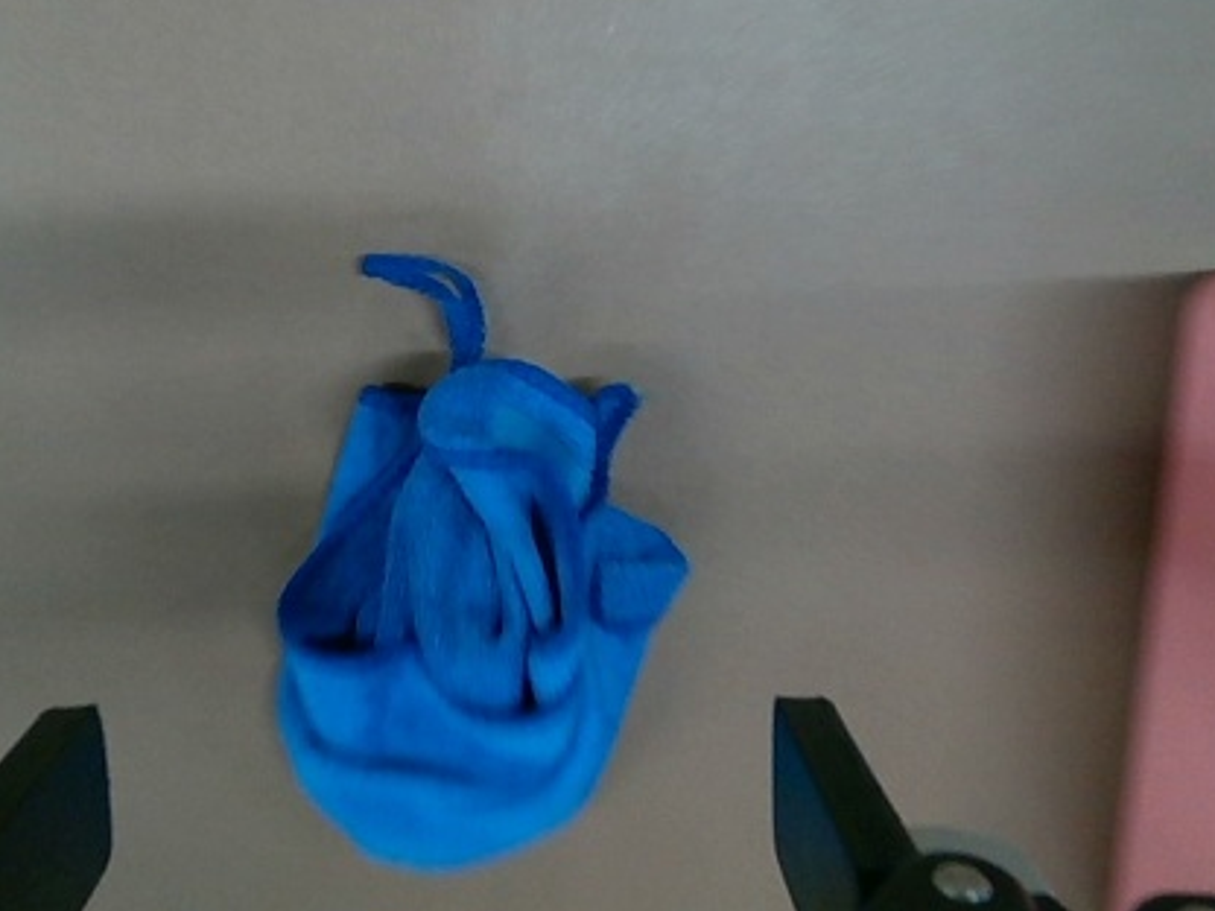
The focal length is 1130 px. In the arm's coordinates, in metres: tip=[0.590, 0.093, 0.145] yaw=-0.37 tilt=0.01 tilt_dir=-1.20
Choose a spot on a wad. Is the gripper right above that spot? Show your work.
Wad: at (462, 632)
Spot straight below the gripper: (460, 518)
Gap right in the image ~ 0.000 m
Gap up in the image ~ -0.028 m
Image right, in the arm's axes = (cos(yaw), sin(yaw)) = (cos(-0.37), sin(-0.37)) = (0.932, -0.362)
Image up, in the arm's axes = (-sin(yaw), cos(yaw)) = (0.362, 0.932)
Move = gap right * image right + gap up * image up = 0.000 * (0.932, -0.362) + (-0.028) * (0.362, 0.932) = (-0.010, -0.026) m
Target = tip + move = (0.590, 0.093) + (-0.010, -0.026) = (0.580, 0.067) m
Distance to move = sqrt((-0.010)**2 + (-0.026)**2) = 0.028 m
Lined up (within 0.02 m)? 0.028 >= 0.02, so no
